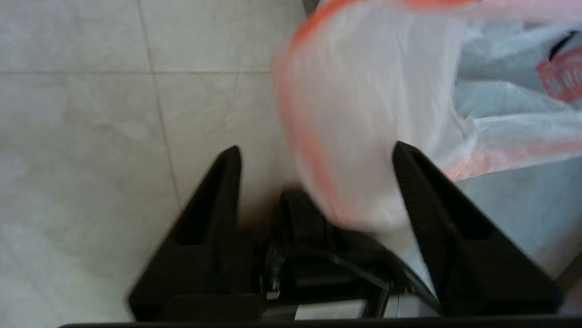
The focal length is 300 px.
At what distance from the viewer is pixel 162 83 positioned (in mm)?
420

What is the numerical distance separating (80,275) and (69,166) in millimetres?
278

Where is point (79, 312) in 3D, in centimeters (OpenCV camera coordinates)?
(-48.2, 33.0, 67.1)

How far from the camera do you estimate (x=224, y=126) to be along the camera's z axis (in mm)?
471

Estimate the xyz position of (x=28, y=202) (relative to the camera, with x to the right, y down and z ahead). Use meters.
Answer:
(-0.438, 0.057, 0.490)

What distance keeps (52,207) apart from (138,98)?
265 millimetres

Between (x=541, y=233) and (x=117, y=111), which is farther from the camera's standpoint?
(x=541, y=233)

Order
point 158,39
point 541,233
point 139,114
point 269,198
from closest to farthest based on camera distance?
point 158,39 → point 139,114 → point 269,198 → point 541,233

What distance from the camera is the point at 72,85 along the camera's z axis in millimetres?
402

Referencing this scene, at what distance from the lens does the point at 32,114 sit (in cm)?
41.5

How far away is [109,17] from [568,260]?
1.293 meters

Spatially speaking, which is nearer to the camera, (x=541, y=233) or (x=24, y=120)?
(x=24, y=120)

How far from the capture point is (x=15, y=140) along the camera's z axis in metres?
0.431

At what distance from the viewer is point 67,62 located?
0.386 meters

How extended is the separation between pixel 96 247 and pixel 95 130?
0.848 feet

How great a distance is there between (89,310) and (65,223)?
0.275 meters

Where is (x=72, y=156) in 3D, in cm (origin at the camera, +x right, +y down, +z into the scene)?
(-34.1, -1.8, 45.8)

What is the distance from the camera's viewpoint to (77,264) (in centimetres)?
58.7

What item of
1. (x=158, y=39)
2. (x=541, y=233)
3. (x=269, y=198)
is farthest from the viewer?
(x=541, y=233)

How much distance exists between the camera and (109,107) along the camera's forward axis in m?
0.427

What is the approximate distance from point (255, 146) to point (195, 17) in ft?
0.682

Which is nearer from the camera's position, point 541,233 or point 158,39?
point 158,39

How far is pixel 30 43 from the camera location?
369mm
